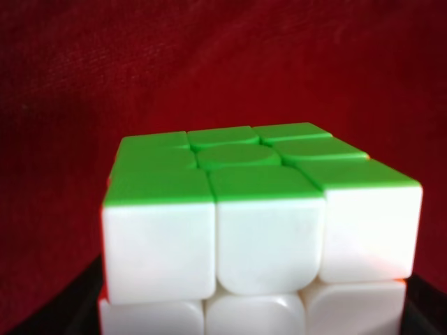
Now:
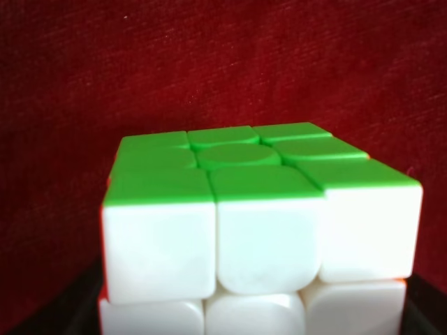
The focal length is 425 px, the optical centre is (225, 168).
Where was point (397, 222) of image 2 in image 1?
moved
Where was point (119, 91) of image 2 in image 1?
out of view
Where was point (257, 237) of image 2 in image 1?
moved
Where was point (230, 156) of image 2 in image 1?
moved
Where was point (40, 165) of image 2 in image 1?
[71, 21]
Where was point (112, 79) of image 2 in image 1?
out of view
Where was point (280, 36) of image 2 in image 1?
out of view
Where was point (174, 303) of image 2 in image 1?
moved
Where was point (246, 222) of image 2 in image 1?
moved
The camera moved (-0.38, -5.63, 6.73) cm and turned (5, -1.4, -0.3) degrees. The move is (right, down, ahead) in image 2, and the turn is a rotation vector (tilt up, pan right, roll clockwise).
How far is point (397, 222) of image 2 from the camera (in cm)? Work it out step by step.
Same point in image 1: it moved, so can't triangulate
Depth by eye ~ 7.3 cm
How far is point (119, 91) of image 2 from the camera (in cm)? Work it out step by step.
Same point in image 1: out of view, so can't triangulate
Depth by eye ~ 16.5 cm
